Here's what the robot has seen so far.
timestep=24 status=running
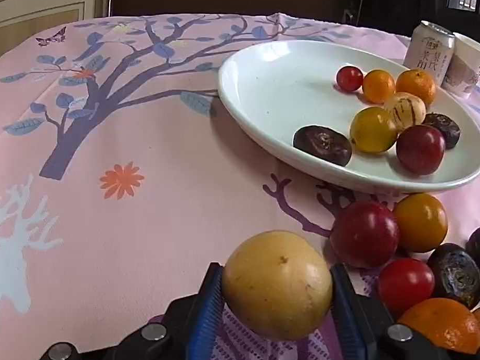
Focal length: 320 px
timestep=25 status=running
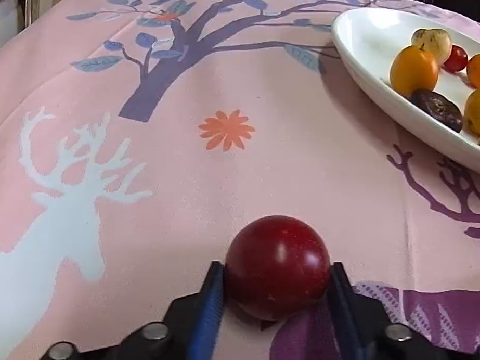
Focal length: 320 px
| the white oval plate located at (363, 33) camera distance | 26.5 centimeters. |
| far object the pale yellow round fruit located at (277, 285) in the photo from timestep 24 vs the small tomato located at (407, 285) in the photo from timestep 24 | The small tomato. |
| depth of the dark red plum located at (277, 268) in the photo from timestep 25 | 9.8 centimeters. |
